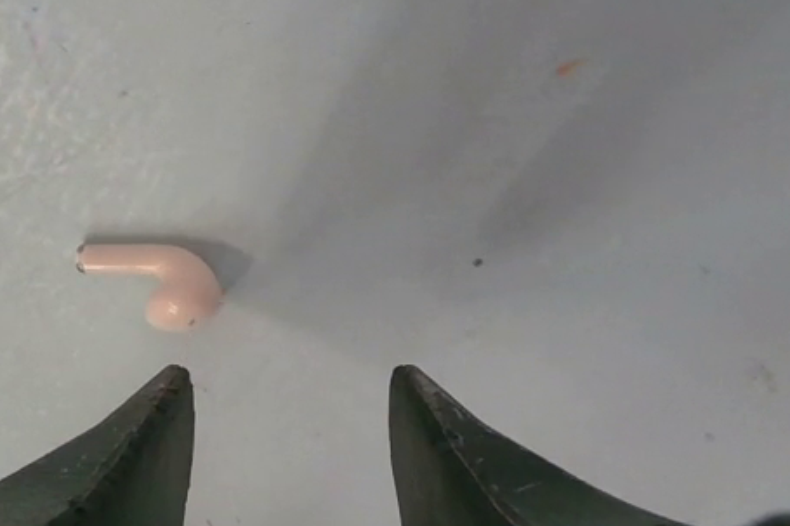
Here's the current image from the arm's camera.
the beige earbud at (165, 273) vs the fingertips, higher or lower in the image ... Higher.
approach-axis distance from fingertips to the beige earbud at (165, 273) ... 1.0 inches.
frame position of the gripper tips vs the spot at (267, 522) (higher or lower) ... Higher.
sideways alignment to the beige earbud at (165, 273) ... Left 1.0 inches.
